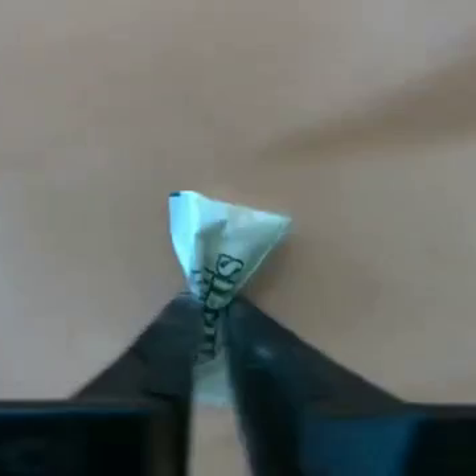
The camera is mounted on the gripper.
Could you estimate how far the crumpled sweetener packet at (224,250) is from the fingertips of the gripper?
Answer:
1.1 inches
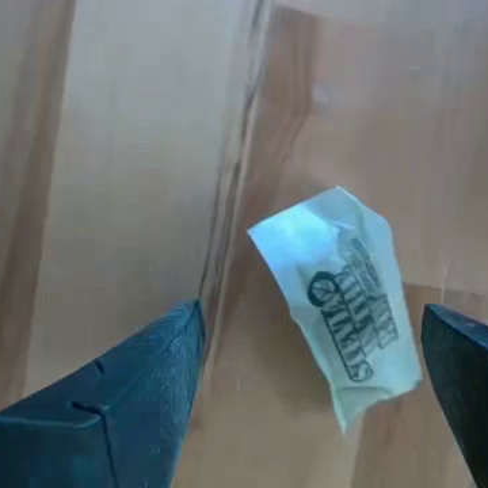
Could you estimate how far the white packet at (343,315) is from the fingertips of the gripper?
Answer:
0.3 inches
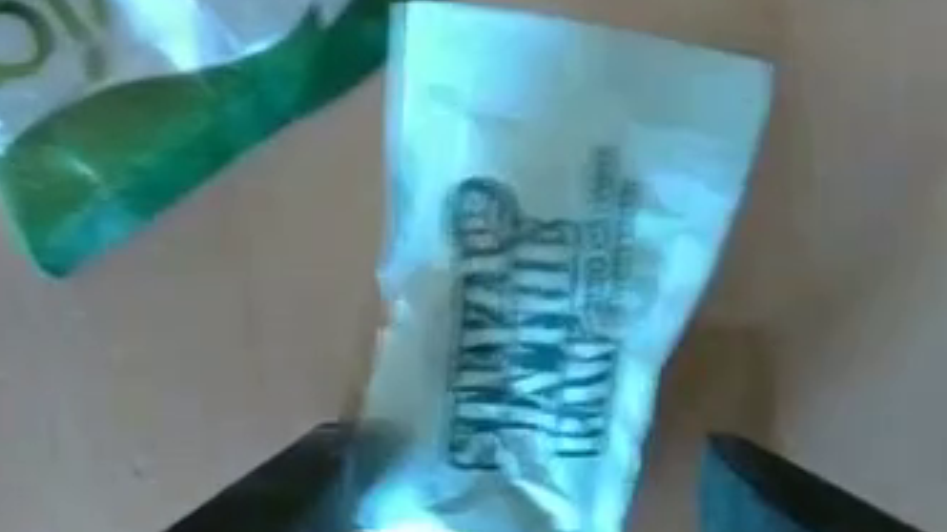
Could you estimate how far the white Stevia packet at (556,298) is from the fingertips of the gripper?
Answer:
0.9 inches
